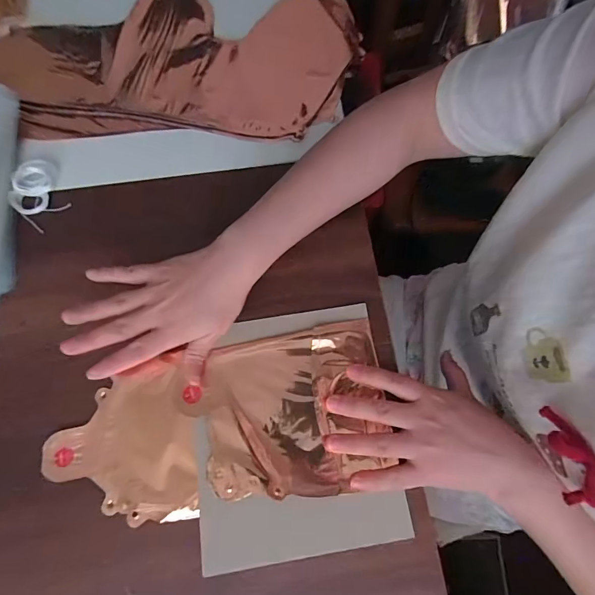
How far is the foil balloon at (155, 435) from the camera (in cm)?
32.8
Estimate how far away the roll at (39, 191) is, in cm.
38.3
